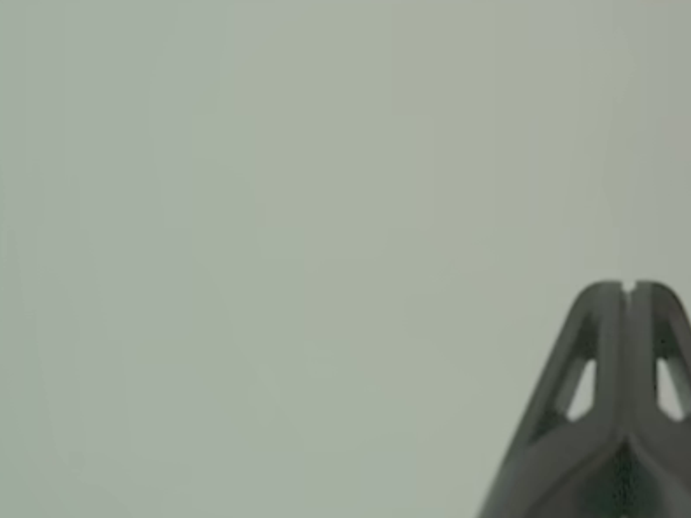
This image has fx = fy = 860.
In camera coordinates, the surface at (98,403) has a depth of 864 millimetres.
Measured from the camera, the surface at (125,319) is 813 millimetres away.
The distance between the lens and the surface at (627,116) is 627 millimetres.
